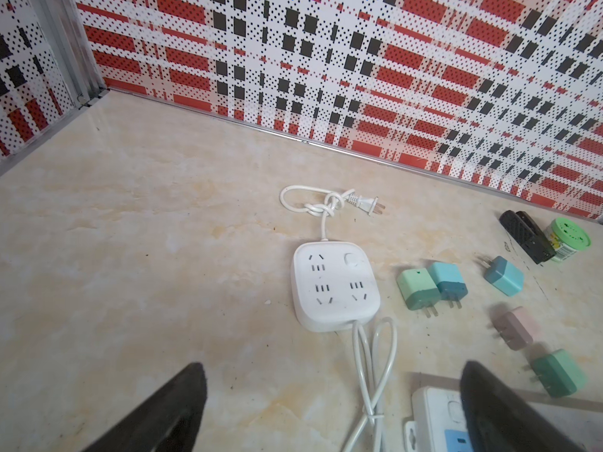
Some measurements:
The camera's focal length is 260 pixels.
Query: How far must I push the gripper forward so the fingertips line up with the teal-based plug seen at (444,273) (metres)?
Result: 0.237 m along the approach axis.
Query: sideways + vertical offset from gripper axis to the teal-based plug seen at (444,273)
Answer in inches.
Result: Go 6.3 in right and 5.0 in down.
